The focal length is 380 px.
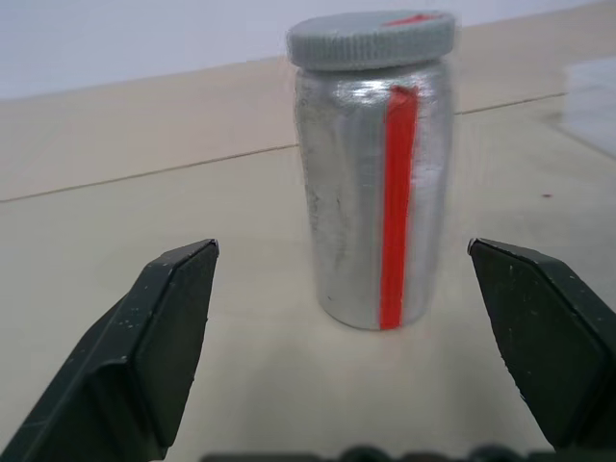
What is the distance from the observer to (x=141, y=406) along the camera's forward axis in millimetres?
62

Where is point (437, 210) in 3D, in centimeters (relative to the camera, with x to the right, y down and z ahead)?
(4.5, -0.8, 13.2)

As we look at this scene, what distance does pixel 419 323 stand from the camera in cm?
14.7

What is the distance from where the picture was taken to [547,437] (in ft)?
0.235

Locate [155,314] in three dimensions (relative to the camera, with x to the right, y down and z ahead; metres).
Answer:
(-0.026, 0.014, 0.065)

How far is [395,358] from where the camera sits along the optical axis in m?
0.136

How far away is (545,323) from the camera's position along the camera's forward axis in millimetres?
72

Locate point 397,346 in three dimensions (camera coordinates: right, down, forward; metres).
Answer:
(0.033, 0.042, 0.140)

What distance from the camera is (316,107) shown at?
113 millimetres

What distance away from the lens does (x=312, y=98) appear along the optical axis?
11.4cm

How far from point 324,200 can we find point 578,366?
0.084m

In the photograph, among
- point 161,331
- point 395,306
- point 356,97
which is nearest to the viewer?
point 161,331

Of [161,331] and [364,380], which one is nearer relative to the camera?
[161,331]

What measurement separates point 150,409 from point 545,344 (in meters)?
0.073

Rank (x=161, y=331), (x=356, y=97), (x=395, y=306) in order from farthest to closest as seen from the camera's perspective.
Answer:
(x=395, y=306) > (x=356, y=97) > (x=161, y=331)

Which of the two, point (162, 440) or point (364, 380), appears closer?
point (162, 440)

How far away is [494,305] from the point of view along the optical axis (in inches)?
3.63

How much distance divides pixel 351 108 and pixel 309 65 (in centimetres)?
1.9

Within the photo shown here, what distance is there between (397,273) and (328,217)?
3.2cm

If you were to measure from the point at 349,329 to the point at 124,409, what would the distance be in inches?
3.96

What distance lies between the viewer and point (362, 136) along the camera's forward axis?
0.108 m

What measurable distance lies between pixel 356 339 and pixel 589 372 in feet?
0.296

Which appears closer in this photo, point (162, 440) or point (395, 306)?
point (162, 440)
